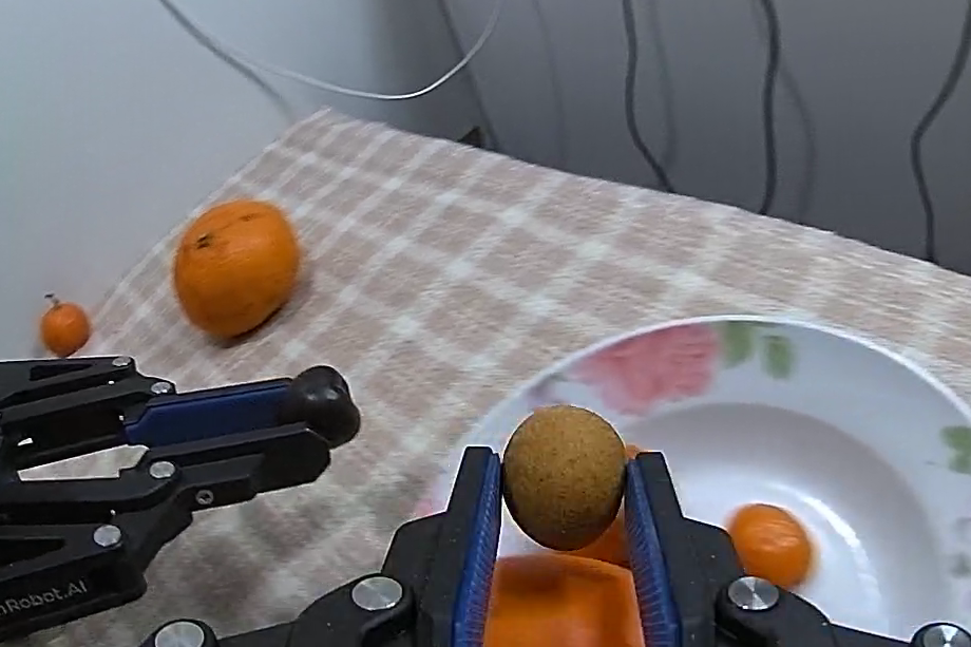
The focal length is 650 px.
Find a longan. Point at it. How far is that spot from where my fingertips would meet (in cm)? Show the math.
Where the fingertips would meet: pixel (560, 485), depth: about 12.9 cm
Longan: pixel (563, 490), depth: about 11.2 cm
Ahead = object depth - fingertip depth = 11.2 - 12.9 = -1.7 cm
Right of the fingertips: about 0.0 cm
Down from the fingertips: about -0.4 cm
Straight-line distance = sqrt(ahead^2 + right^2 + down^2) = sqrt((-1.7)^2 + 0.0^2 + (-0.4)^2) = 1.7 cm
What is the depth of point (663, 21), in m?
0.437
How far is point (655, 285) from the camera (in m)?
0.268
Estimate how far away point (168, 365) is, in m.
0.311
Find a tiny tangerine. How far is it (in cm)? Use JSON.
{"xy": [64, 328], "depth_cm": 34.0}
